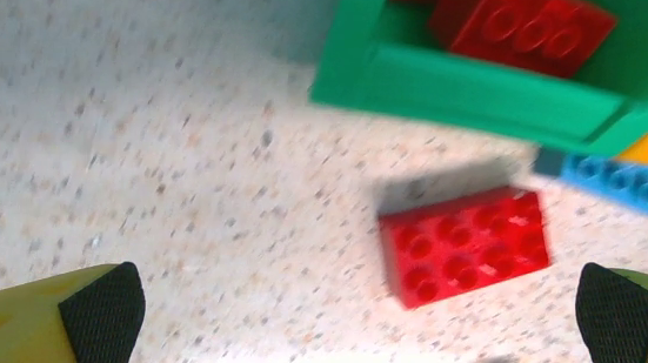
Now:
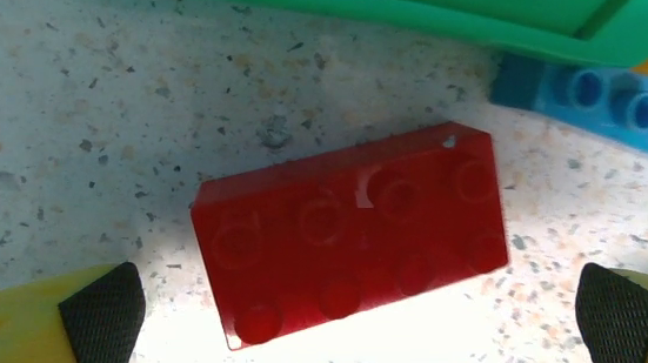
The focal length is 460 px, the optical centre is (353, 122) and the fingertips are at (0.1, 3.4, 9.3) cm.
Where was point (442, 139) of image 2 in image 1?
[513, 194]
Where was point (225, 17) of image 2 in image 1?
[394, 125]
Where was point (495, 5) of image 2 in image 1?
[547, 129]
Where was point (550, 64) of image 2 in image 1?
[569, 153]
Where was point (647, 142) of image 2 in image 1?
[622, 198]
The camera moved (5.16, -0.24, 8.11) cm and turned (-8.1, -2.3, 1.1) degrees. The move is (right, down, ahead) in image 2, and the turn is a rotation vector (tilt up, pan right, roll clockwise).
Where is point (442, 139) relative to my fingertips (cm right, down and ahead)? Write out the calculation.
Same point in image 1: (513, 194)
Lens distortion: small
Corrected for the turn = (513, 194) rotated by (8.1, 2.3, -1.1) degrees = (533, 126)
Disparity in x = 533 - 442 = 91 px
Pixels from centre = 533 - 353 = 180 px
Depth = (focal length × move right - pixels from centre × move ahead) / disparity = (460 × 5.16 - 180 × 8.11) / 91 = (2373.6 - 1459.8) / 91 = 913.8 / 91 = 10.0 cm
Right of the camera = (x - centre x) × depth / focal length = (442 - 353) × 10.0 / 460 = 1.9 cm
Down from the camera = (y - centre y) × depth / focal length = (139 - 122) × 10.0 / 460 = 0.4 cm
From the fingertips = (right, down, depth) - fingertips = (1.9, 0.4, 10.0) - (0.1, 3.4, 9.3) = (1.8, -3.0, 0.7) cm
Would the fingertips close on that exact spot? no
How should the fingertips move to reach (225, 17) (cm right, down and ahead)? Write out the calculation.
Same point in image 1: (394, 125)
Lens distortion: small
Corrected for the turn = (394, 125) rotated by (8.1, 2.3, -1.1) degrees = (413, 58)
Disparity in x = 413 - 225 = 188 px
Pixels from centre = 413 - 353 = 60 px
Depth = (focal length × move right - pixels from centre × move ahead) / disparity = (460 × 5.16 - 60 × 8.11) / 188 = (2373.6 - 486.6) / 188 = 1887 / 188 = 10.0 cm
Right of the camera = (x - centre x) × depth / focal length = (225 - 353) × 10.0 / 460 = -2.8 cm
Down from the camera = (y - centre y) × depth / focal length = (17 - 122) × 10.0 / 460 = -2.3 cm
From the fingertips = (right, down, depth) - fingertips = (-2.8, -2.3, 10.0) - (0.1, 3.4, 9.3) = (-2.9, -5.7, 0.7) cm
Would the fingertips close on that exact spot? no
